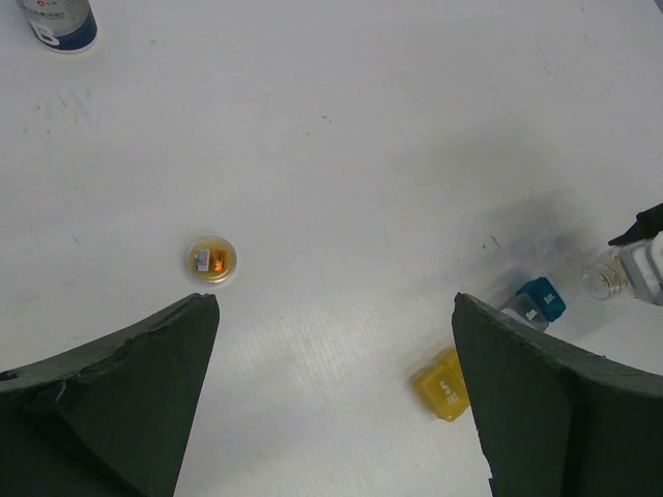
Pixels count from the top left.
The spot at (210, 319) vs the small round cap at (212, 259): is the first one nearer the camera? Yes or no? yes
